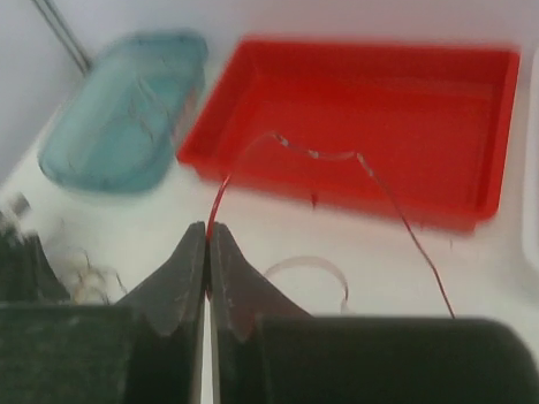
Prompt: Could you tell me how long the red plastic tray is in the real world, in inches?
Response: 17.0

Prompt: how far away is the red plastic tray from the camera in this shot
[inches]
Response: 26.5

